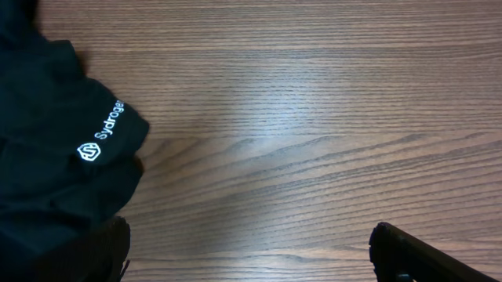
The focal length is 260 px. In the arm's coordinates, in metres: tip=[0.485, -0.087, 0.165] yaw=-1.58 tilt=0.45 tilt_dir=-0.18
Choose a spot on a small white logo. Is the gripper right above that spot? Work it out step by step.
Small white logo: pixel (89, 150)
Going straight down, the gripper lands at: (237, 172)
Gap right in the image ~ -0.126 m
Gap up in the image ~ 0.025 m
Image right, in the arm's axes = (cos(yaw), sin(yaw)) = (cos(-1.58), sin(-1.58)) = (-0.009, -1.000)
Image up, in the arm's axes = (-sin(yaw), cos(yaw)) = (1.000, -0.009)
Move = gap right * image right + gap up * image up = -0.126 * (-0.009, -1.000) + 0.025 * (1.000, -0.009) = (0.026, 0.126) m
Target = tip + move = (0.485, -0.087) + (0.026, 0.126) = (0.511, 0.039) m
Distance to move = sqrt(0.026**2 + 0.126**2) = 0.129 m
Lined up (within 0.02 m)? 0.129 >= 0.02, so no
